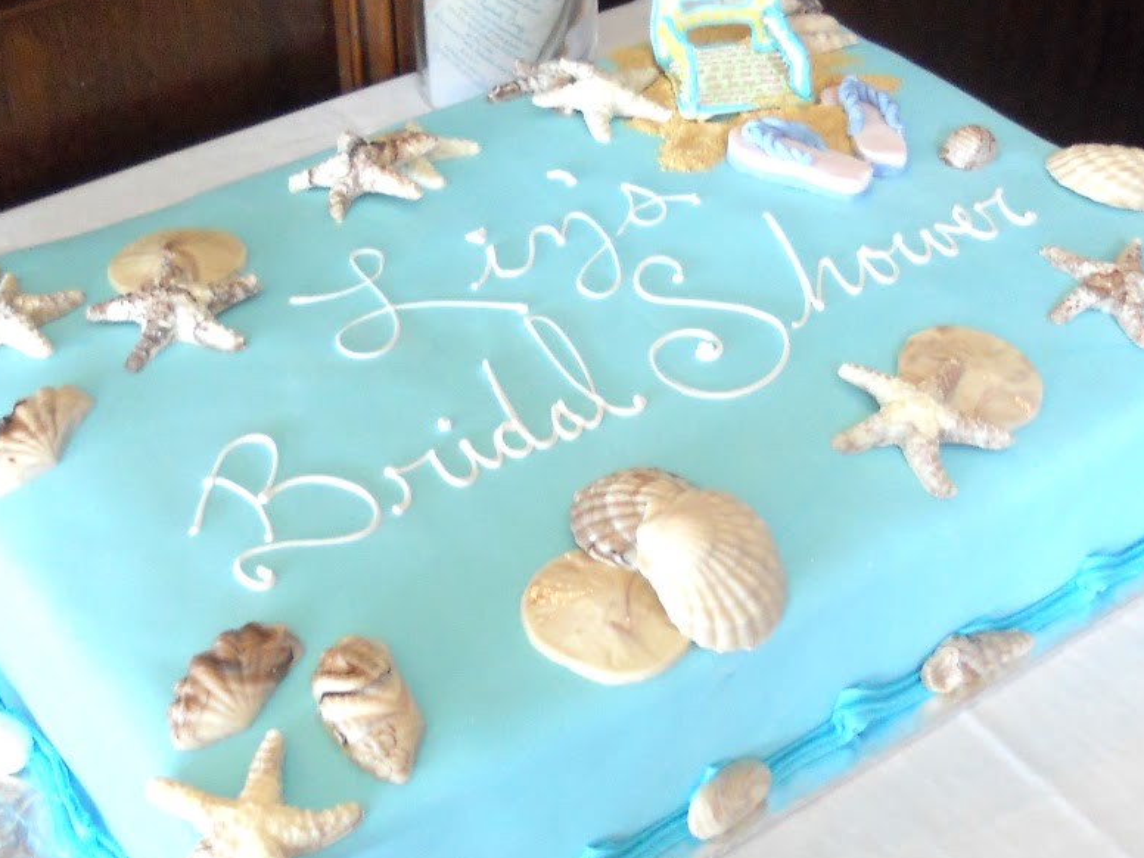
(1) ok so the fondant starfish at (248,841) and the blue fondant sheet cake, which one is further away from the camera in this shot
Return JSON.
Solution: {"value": "blue fondant sheet cake"}
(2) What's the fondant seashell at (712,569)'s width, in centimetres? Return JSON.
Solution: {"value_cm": 4.5}
